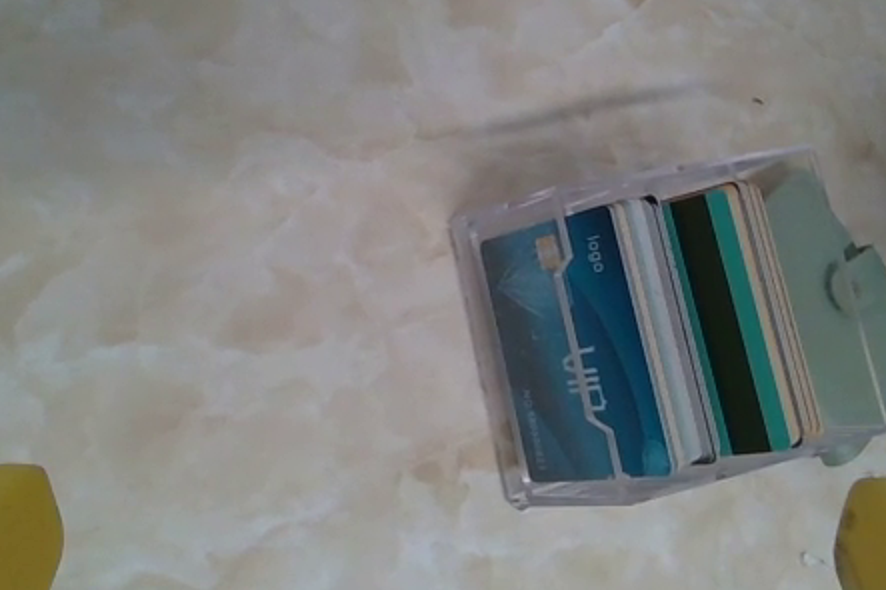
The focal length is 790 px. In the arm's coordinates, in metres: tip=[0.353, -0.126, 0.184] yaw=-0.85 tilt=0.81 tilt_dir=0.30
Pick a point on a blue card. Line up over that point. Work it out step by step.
Blue card: at (587, 341)
Where the gripper would land: (231, 468)
Error right in the picture ≈ 0.102 m
Error up in the picture ≈ 0.040 m
Picture right, in the arm's axes = (cos(yaw), sin(yaw)) = (cos(-0.85), sin(-0.85)) = (0.660, -0.751)
Picture up, in the arm's axes = (-sin(yaw), cos(yaw)) = (0.751, 0.660)
Move = error right × picture right + error up × picture up = 0.102 × (0.660, -0.751) + 0.040 × (0.751, 0.660) = (0.097, -0.050) m
Target = tip + move = (0.353, -0.126) + (0.097, -0.050) = (0.450, -0.176) m
Length of the move = √(0.097² + (-0.050)²) = 0.109 m
Lined up to begin with (within 0.02 m)? 0.109 ≥ 0.02, so no
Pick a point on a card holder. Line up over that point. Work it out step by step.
Card holder: at (847, 301)
Where the gripper would land: (231, 468)
Error right in the picture ≈ 0.251 m
Error up in the picture ≈ 0.067 m
Picture right, in the arm's axes = (cos(yaw), sin(yaw)) = (cos(-0.85), sin(-0.85)) = (0.660, -0.751)
Picture up, in the arm's axes = (-sin(yaw), cos(yaw)) = (0.751, 0.660)
Move = error right × picture right + error up × picture up = 0.251 × (0.660, -0.751) + 0.067 × (0.751, 0.660) = (0.216, -0.144) m
Target = tip + move = (0.353, -0.126) + (0.216, -0.144) = (0.569, -0.270) m
Length of the move = √(0.216² + (-0.144)²) = 0.260 m
Lined up to begin with (within 0.02 m)? 0.260 ≥ 0.02, so no
